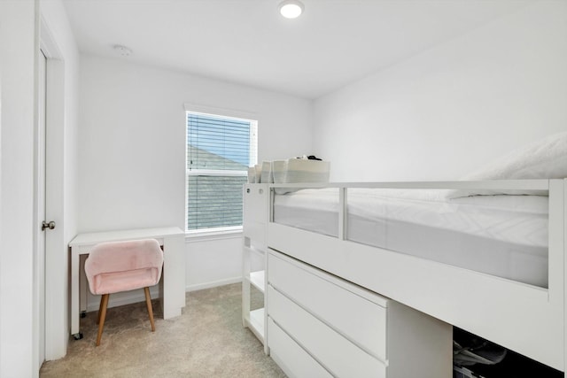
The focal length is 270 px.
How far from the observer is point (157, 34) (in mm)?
2182

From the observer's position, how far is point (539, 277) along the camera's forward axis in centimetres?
66

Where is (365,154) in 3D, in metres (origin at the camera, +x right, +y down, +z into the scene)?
(0.94, -0.39, 3.05)

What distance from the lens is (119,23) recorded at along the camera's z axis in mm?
2037

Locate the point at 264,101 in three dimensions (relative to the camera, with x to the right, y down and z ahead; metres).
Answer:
(-0.24, -1.12, 3.41)

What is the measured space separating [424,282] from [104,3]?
2487 millimetres

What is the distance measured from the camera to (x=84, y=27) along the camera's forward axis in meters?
2.08

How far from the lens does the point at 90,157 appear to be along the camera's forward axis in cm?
251

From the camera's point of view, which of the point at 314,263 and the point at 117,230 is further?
the point at 117,230

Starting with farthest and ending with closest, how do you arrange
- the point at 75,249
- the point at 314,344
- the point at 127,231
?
the point at 127,231, the point at 75,249, the point at 314,344

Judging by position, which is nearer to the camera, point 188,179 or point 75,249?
point 75,249

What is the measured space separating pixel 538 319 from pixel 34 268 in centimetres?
184

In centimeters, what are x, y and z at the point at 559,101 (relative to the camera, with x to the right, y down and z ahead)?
(172, -55, 166)

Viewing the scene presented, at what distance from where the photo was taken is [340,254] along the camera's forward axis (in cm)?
124

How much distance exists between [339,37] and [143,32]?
1.60m

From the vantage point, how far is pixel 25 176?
3.66 ft

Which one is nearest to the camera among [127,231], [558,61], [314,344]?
[314,344]

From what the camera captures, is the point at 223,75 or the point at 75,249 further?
the point at 223,75

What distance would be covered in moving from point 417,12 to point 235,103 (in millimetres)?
2025

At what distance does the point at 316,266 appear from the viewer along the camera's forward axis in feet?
4.67

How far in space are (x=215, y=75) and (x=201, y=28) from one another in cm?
87

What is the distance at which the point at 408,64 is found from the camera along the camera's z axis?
2.55m

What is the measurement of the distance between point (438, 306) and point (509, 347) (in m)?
0.19
